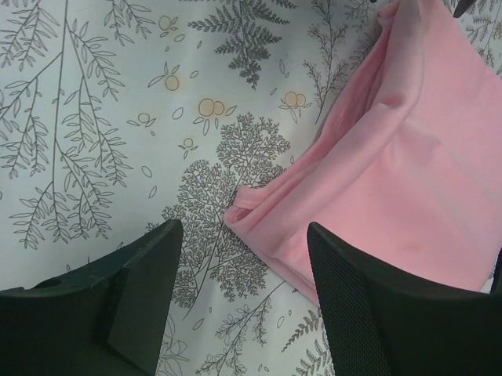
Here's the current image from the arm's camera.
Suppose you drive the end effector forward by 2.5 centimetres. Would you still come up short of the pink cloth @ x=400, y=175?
Yes

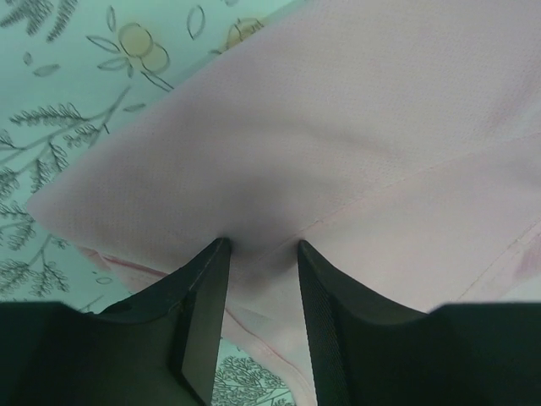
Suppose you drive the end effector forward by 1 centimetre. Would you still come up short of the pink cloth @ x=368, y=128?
Yes

